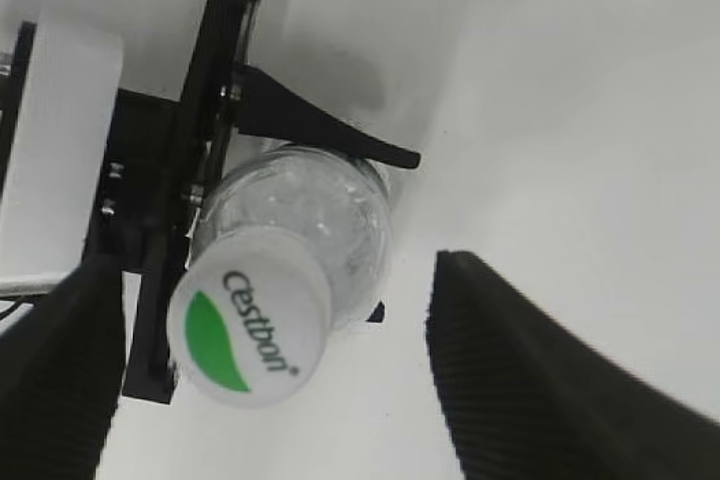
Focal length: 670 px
If the robot must leave behind whichever item appears nearer the bottom of the photo, which of the bottle near column 271, row 261 or the green leaf logo does it take?
the bottle
After a pan to centre the green leaf logo that stops halfway, on which side of centre does the green leaf logo remain, left or right?
left
